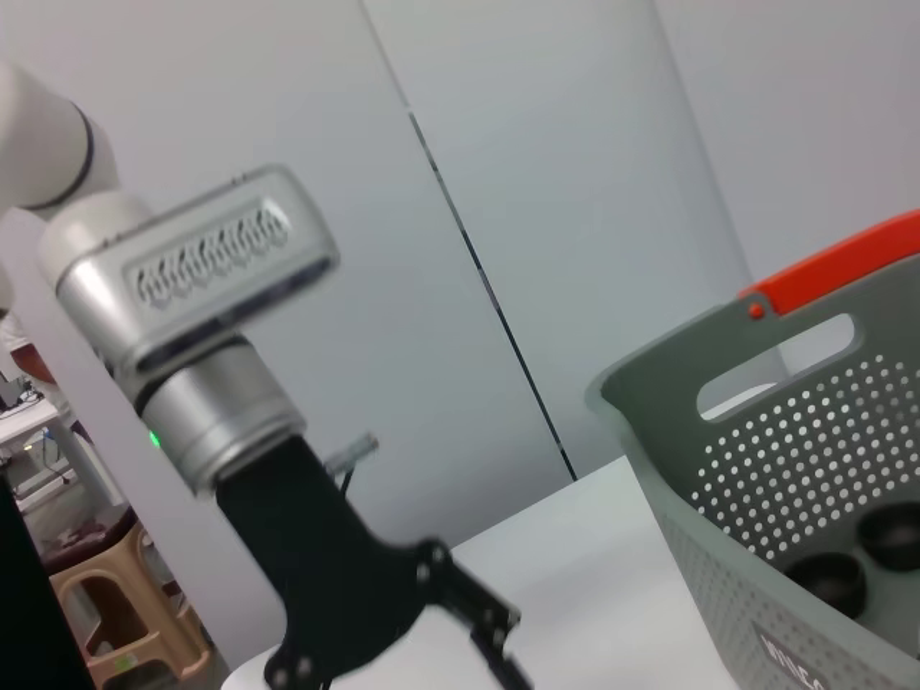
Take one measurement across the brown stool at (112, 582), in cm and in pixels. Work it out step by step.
Actual size ≈ 40.6 cm
Edges: (84, 525), (151, 660)
Size in the image = √((151 - 84)² + (660 - 525)²) = 151 px
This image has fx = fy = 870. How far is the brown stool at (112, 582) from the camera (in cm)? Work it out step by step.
Depth = focal length · actual size / size in the image = 870 · 40.6 / 151 = 233.9 cm
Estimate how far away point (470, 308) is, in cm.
81.4
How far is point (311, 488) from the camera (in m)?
0.396
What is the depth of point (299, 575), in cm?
39.1
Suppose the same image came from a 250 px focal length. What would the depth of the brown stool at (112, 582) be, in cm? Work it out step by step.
Depth = focal length · actual size / size in the image = 250 · 40.6 / 151 = 67.2 cm
